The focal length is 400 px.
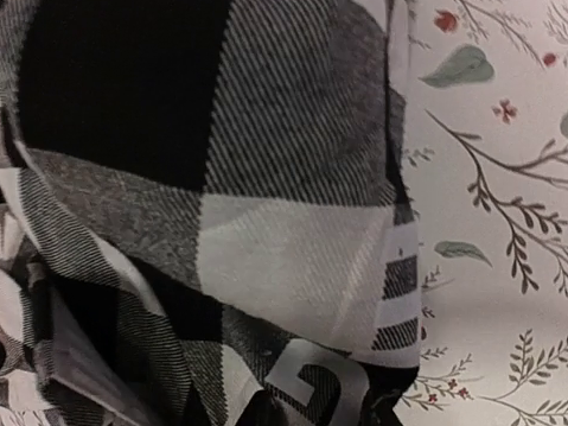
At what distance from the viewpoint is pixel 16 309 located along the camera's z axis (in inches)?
5.08

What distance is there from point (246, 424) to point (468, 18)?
0.594 ft

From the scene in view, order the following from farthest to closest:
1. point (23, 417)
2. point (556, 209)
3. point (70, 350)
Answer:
point (23, 417) → point (556, 209) → point (70, 350)

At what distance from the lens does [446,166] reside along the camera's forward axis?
155mm

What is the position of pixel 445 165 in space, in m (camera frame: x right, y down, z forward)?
(0.066, -0.019, 0.155)

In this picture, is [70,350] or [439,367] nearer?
[70,350]

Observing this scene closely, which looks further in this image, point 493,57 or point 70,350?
point 493,57

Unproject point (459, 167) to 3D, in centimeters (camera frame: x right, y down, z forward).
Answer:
(7.2, -1.8, 15.4)

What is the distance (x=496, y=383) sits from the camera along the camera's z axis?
0.470 ft

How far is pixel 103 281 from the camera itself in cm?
13.3

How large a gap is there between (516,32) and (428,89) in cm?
5.5

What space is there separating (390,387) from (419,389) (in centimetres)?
7.4

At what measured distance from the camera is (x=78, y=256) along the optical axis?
126 millimetres

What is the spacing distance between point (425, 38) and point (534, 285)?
0.385ft

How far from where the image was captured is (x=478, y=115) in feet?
0.504

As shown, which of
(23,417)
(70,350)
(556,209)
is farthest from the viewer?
(23,417)

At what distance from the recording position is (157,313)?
13.4 cm

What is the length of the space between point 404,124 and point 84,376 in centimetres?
15.6

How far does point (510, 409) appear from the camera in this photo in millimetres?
141

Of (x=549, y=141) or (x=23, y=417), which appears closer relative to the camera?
(x=549, y=141)

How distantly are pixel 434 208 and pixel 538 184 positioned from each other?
0.158ft

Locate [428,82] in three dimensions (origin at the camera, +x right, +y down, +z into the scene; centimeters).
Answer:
(6.2, -5.6, 15.9)

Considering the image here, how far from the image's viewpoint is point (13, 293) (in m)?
0.130
